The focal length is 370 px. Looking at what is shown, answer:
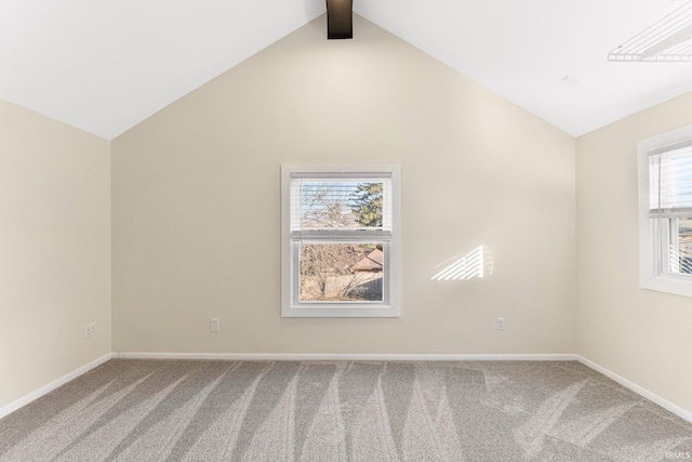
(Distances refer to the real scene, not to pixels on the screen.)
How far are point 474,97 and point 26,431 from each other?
14.3 ft

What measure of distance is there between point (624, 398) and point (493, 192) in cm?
196

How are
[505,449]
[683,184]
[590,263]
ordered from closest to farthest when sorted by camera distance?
[505,449]
[683,184]
[590,263]

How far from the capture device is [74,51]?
2.53m

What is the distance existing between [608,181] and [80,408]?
4.54 meters

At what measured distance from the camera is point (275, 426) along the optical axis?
2.41 meters

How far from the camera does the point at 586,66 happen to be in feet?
9.11

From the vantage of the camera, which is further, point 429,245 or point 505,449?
point 429,245

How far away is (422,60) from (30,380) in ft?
14.0

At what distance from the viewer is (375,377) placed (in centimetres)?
320

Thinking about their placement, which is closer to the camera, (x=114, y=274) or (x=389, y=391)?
(x=389, y=391)

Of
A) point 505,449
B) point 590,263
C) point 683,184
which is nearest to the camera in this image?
point 505,449

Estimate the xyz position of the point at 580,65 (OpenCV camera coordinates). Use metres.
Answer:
(1.77, -1.25, 2.80)

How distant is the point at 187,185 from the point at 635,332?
4.10 meters

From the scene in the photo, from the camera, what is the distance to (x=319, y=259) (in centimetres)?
375

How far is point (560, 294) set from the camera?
11.9ft

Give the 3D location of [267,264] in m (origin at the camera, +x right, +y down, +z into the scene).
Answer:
(-0.77, 0.33, 3.64)

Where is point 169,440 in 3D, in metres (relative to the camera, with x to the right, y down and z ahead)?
(-1.07, 1.27, 2.26)

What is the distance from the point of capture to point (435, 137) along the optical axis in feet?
11.9

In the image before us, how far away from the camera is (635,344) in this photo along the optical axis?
2.94 meters

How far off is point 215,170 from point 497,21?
9.03 feet

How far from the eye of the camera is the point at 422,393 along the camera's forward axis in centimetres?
289

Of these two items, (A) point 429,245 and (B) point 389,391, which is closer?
(B) point 389,391
